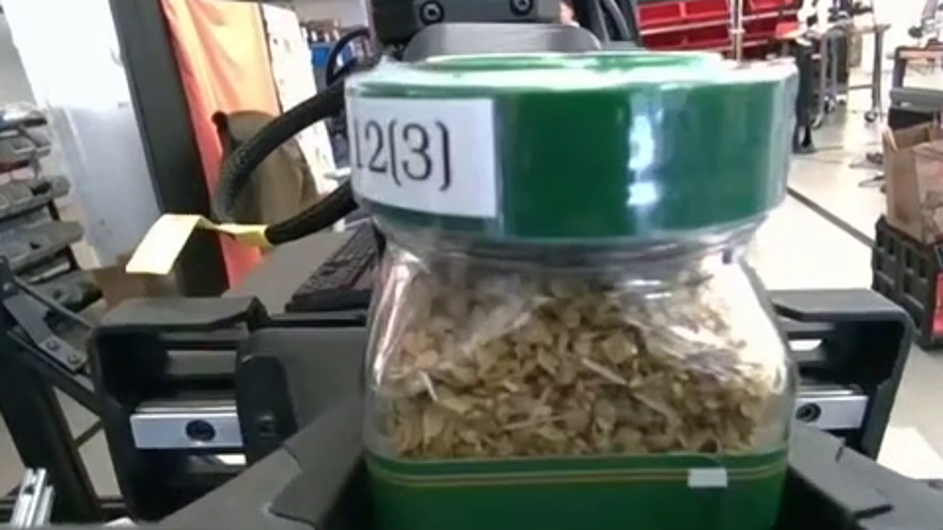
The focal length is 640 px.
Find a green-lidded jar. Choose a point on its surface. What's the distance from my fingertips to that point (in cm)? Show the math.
Where the fingertips would meet: pixel (542, 394), depth ~ 10.9 cm
Green-lidded jar: pixel (571, 176), depth ~ 5.8 cm
Forward = object depth - fingertip depth = 5.8 - 10.9 = -5.1 cm
Right of the fingertips ~ -0.2 cm
Down from the fingertips ~ -2.8 cm
Distance = sqrt(forward**2 + right**2 + down**2) = sqrt((-5.1)**2 + (-0.2)**2 + (-2.8)**2) = 5.8 cm
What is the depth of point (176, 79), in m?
2.80
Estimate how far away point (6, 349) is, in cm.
50.0
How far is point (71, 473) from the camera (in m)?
0.55
